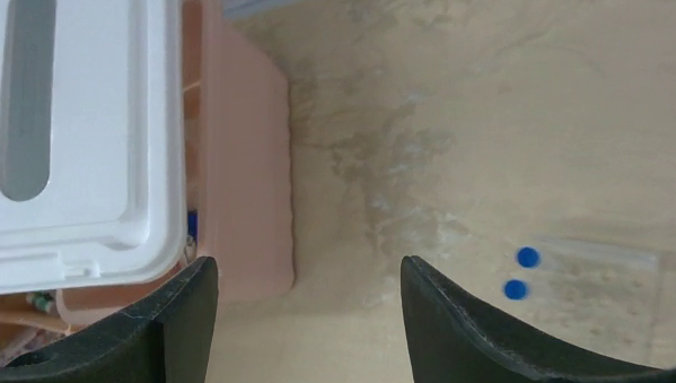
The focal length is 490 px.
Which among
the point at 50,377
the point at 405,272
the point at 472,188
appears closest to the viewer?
the point at 50,377

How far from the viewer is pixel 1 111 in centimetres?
33.7

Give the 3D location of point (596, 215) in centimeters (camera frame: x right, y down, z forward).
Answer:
(18.6, 1.8, 36.2)

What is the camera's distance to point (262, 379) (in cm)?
48.8

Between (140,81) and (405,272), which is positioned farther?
(140,81)

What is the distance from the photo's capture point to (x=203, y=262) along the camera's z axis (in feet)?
0.437

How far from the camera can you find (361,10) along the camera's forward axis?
0.519 metres

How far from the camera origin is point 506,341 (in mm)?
82

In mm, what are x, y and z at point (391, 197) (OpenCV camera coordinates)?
(48, 6, 455)

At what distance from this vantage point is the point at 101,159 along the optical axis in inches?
12.82

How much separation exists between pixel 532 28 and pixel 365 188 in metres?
0.196

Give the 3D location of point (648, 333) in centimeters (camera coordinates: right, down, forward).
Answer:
(20.6, 9.5, 32.9)

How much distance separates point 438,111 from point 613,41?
14.1 centimetres

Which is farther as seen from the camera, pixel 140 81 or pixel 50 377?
pixel 140 81

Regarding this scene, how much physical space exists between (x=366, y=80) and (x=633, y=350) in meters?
0.322

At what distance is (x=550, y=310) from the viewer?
0.364 metres

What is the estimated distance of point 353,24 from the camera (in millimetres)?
522

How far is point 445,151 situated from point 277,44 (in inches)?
10.07

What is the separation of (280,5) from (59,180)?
36.1 centimetres

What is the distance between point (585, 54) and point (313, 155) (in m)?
0.258

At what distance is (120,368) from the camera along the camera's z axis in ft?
0.234

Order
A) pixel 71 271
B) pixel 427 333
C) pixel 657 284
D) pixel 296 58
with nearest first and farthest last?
pixel 427 333 → pixel 71 271 → pixel 657 284 → pixel 296 58

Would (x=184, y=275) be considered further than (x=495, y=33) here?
No
